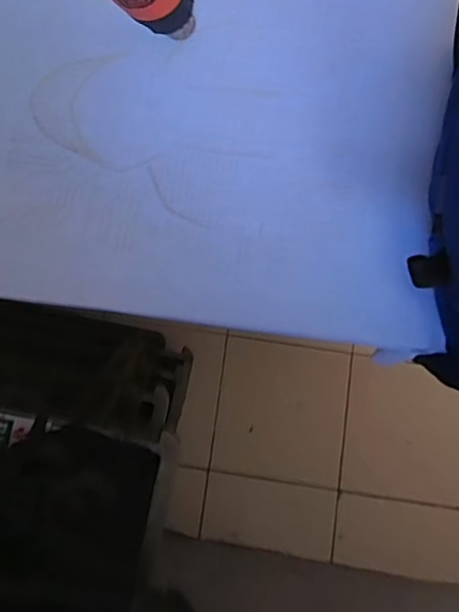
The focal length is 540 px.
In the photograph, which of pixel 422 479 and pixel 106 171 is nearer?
pixel 106 171

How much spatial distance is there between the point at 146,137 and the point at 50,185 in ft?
0.357

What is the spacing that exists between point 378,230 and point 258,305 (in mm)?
139

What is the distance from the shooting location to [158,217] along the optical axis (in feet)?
1.744

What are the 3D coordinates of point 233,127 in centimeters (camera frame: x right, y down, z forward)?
(0.4, -18.4, 52.1)

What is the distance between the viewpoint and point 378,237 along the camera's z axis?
542 millimetres

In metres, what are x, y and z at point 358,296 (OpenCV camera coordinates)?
(0.125, -0.020, 0.550)

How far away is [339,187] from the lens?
53.4 cm

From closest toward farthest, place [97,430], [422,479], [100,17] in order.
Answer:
[100,17] < [97,430] < [422,479]

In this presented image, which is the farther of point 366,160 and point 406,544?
point 406,544

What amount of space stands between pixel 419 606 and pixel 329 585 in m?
0.189

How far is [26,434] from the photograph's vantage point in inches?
23.38

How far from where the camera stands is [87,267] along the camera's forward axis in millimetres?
540

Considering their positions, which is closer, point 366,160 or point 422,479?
point 366,160

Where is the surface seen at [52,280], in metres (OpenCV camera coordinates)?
(-0.172, -0.034, 0.539)

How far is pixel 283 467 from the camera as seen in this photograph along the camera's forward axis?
4.995 ft

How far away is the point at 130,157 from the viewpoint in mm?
522

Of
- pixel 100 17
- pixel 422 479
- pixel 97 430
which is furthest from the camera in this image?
pixel 422 479

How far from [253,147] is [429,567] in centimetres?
135.2

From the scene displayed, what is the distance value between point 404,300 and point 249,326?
15.4 cm

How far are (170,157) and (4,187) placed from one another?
0.172m

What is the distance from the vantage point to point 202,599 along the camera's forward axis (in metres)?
1.283

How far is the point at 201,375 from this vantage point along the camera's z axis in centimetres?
147.0
